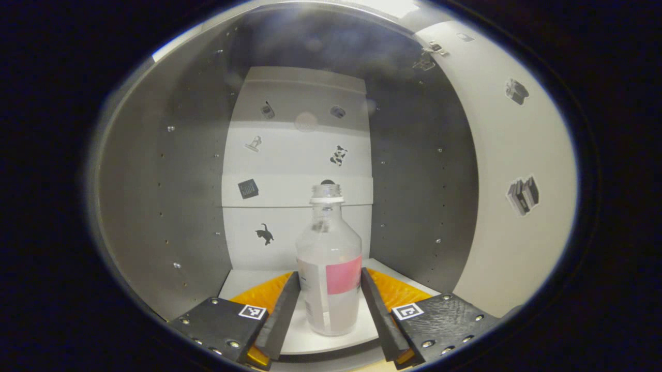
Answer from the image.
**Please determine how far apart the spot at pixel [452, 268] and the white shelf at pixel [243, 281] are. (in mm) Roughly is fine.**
398

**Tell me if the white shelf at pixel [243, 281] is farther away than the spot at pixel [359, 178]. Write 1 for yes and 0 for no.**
0

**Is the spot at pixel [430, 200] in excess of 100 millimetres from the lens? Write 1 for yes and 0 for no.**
1

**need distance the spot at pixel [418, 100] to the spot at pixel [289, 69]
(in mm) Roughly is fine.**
404

